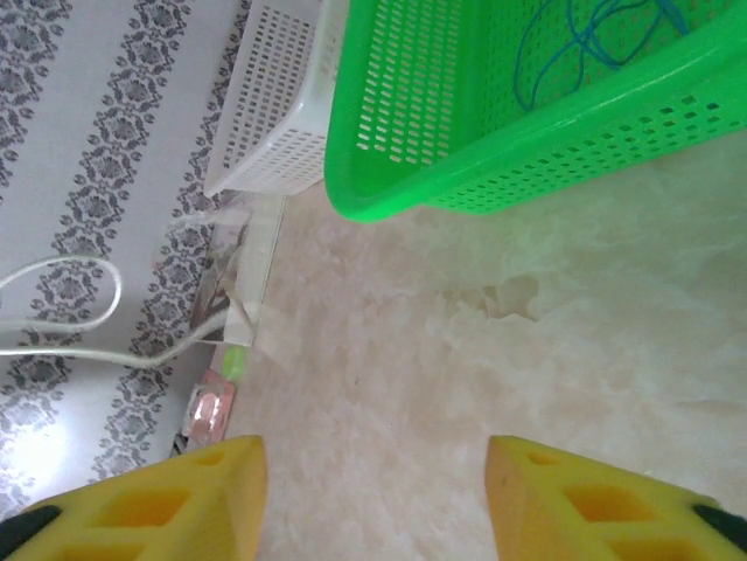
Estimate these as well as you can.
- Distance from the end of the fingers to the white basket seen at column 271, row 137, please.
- 33.8 cm
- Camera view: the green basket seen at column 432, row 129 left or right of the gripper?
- Right
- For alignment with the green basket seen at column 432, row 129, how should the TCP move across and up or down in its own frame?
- 4.2 cm to the right, then 3.0 cm up
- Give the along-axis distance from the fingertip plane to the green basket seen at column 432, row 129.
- 27.4 cm
